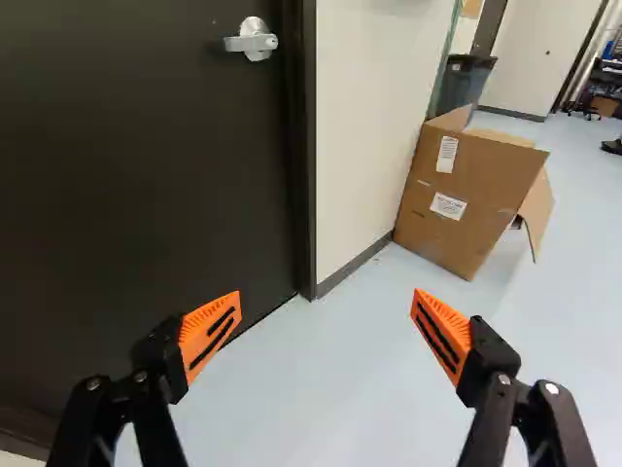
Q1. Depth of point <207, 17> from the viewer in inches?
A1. 17.7

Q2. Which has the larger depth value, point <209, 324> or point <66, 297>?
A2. point <66, 297>

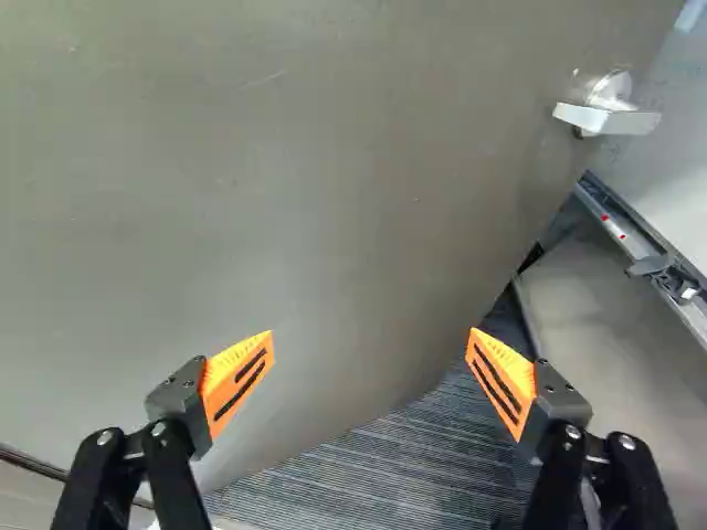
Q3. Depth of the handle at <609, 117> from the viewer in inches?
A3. 10.9

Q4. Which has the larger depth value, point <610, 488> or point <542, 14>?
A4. point <542, 14>

